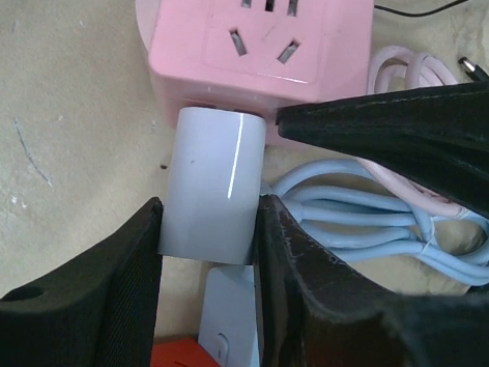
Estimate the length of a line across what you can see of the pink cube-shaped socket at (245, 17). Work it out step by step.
Actual span ≈ 5.8 cm
Edges: (161, 2), (370, 40)
Span in the image = √((370 − 161)² + (40 − 2)²) = 212 px
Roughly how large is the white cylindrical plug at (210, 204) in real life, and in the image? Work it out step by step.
Actual span ≈ 4.0 cm
Edges: (203, 259), (223, 111)
Span in the image = √((223 − 203)² + (259 − 111)²) = 149 px
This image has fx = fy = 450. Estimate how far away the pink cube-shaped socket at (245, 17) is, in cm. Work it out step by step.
Depth = focal length × actual span / span in the image = 450 × 5.8 / 212 = 12.3 cm
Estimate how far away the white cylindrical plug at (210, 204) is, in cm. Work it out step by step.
Depth = focal length × actual span / span in the image = 450 × 4.0 / 149 = 12.1 cm
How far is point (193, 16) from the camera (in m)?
0.119
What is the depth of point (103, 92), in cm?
21.3
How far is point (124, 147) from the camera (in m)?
0.219
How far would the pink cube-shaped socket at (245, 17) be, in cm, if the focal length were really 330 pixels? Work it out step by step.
Depth = focal length × actual span / span in the image = 330 × 5.8 / 212 = 9.0 cm
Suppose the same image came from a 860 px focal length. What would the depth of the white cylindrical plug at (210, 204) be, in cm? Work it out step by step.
Depth = focal length × actual span / span in the image = 860 × 4.0 / 149 = 23.1 cm
